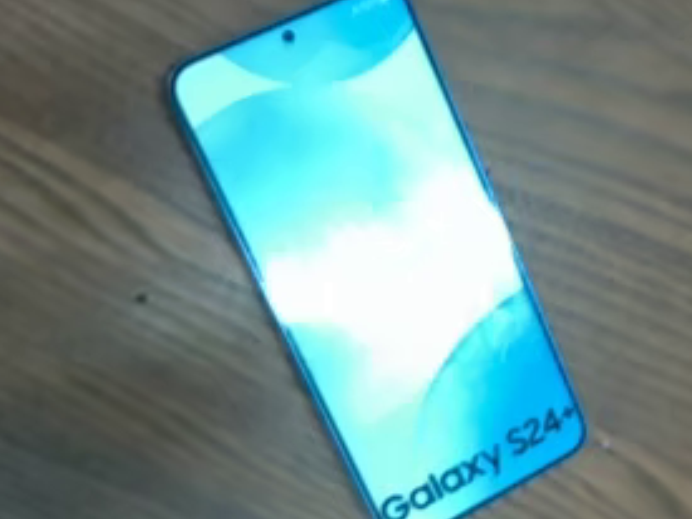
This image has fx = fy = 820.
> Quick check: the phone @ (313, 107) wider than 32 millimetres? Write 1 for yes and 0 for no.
1
